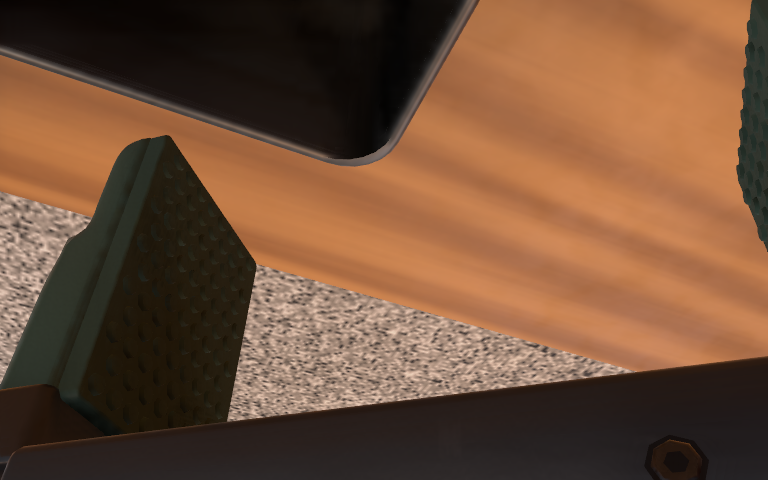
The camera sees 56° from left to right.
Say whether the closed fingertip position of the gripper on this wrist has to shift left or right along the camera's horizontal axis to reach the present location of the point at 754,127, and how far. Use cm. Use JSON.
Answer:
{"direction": "right", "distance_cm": 4.4}

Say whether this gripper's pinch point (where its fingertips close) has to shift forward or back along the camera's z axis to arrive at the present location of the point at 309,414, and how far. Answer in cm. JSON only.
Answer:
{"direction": "back", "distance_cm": 5.7}

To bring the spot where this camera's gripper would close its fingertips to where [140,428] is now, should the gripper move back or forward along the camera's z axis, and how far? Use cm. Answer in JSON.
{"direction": "back", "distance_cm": 2.5}

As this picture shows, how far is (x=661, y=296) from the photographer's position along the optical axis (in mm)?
433

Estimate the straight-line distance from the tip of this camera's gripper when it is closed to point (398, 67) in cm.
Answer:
8.3

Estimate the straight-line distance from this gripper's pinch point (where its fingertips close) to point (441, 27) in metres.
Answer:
0.057

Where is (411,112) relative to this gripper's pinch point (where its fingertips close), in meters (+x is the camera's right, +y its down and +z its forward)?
(-0.006, -0.018, 0.058)

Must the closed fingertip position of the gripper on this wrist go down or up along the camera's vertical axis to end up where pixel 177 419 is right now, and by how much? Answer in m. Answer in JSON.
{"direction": "down", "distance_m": 0.043}

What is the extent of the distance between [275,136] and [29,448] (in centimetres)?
12.7

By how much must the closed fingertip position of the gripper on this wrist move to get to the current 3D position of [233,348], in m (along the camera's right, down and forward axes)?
(-0.042, 0.036, 0.007)

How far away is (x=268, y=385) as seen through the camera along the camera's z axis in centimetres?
197.7

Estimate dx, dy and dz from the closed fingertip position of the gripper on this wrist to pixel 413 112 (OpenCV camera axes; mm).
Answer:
(-5, -18, 58)

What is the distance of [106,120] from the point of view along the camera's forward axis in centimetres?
34.8

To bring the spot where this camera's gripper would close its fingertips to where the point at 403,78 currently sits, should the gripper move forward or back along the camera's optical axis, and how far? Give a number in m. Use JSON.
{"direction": "forward", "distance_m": 0.066}

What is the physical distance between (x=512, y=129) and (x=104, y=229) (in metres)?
0.257

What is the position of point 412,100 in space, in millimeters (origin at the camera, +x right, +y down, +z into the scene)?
(7, -36, 185)

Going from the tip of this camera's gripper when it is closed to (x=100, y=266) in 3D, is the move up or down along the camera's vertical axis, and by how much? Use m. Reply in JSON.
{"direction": "down", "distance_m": 0.019}

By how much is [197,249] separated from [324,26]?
5.14 inches

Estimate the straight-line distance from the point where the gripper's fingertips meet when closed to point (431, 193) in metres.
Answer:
0.247

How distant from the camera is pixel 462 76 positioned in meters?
0.322
